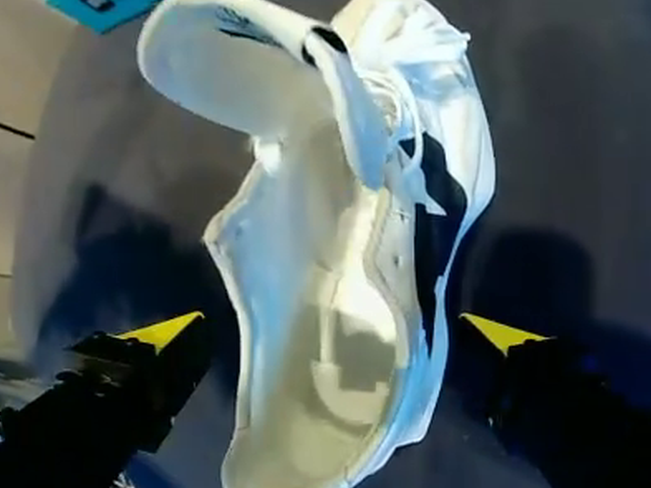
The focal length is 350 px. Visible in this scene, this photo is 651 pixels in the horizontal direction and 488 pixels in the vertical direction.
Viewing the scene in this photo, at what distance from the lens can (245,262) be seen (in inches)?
4.82

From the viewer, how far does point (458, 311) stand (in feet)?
0.636

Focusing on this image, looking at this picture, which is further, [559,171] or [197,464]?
[197,464]

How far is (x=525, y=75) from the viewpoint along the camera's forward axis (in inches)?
7.07

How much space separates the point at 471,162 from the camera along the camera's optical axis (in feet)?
0.515

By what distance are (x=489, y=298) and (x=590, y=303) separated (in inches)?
2.53

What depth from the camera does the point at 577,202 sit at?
0.543ft

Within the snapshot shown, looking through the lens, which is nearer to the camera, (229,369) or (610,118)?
(610,118)

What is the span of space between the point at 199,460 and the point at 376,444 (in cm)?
24.0

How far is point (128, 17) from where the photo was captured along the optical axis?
1.295ft

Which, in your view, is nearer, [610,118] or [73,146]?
[610,118]

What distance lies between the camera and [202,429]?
268 millimetres

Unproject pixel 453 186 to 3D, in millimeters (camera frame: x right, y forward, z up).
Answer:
(60, 153, 26)

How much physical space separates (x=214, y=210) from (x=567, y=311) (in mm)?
265

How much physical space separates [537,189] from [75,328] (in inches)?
20.87

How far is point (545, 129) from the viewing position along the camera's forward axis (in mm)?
175

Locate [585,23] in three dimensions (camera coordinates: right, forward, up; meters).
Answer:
(0.186, 0.157, 0.147)

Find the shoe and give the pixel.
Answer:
(343, 217)
